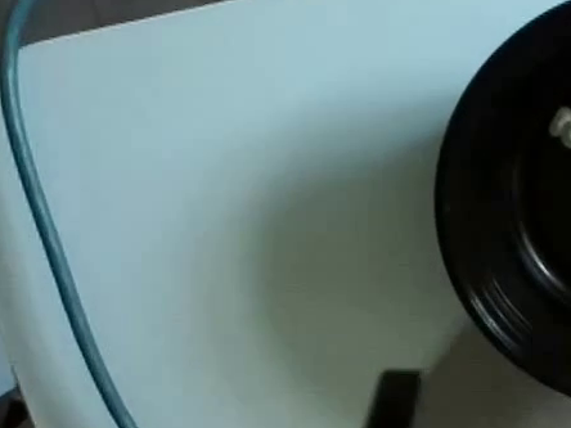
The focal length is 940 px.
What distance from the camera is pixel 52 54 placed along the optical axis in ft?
1.723

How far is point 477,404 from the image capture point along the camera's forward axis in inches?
18.47

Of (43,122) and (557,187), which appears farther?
(43,122)

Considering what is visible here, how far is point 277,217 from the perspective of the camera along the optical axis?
0.488m

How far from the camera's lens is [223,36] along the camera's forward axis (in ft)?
1.582

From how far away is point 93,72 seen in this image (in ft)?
1.694

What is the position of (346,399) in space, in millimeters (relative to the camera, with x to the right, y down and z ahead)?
(32, 97, 497)

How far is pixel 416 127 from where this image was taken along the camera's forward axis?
0.450m

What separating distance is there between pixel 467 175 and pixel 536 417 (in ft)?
0.471

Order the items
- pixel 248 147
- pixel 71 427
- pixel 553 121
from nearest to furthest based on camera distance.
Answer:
1. pixel 553 121
2. pixel 248 147
3. pixel 71 427

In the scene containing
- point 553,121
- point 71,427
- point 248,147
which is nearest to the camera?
point 553,121

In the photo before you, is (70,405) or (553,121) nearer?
(553,121)

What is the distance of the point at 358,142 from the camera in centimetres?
46.3

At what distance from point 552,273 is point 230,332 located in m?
0.178

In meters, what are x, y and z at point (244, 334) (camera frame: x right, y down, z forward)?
(-0.020, 0.064, 0.511)

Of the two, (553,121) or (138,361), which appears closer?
(553,121)

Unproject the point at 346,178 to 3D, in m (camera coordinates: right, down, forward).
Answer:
(0.030, -0.018, 0.469)

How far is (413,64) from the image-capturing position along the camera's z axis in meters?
0.445

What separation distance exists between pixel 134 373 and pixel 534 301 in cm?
23.7

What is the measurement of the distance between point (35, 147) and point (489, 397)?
0.886ft

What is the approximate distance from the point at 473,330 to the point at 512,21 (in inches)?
5.91

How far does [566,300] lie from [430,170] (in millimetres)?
90

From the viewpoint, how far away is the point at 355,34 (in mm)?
454
